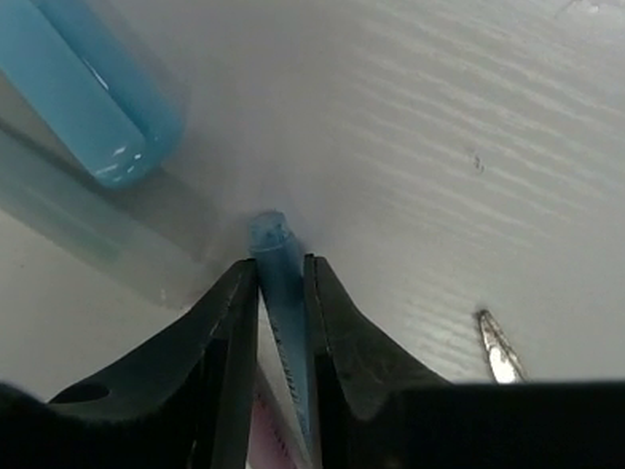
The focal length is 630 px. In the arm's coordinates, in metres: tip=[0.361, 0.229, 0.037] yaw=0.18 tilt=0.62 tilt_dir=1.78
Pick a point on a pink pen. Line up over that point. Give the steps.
Pink pen: pixel (270, 457)
Where the gripper would land: (280, 271)
Gap right in the image ≈ -0.004 m
Gap up in the image ≈ -0.056 m
Image right, in the arm's axes = (cos(yaw), sin(yaw)) = (cos(0.18), sin(0.18)) = (0.984, 0.179)
Image up, in the arm's axes = (-sin(yaw), cos(yaw)) = (-0.179, 0.984)
Move = gap right × image right + gap up × image up = -0.004 × (0.984, 0.179) + (-0.056) × (-0.179, 0.984) = (0.006, -0.056) m
Goal = tip + move = (0.361, 0.229) + (0.006, -0.056) = (0.367, 0.173) m
Distance to move = √(0.006² + (-0.056)²) = 0.056 m
Lined up before the move (within 0.02 m)? 0.056 ≥ 0.02, so no
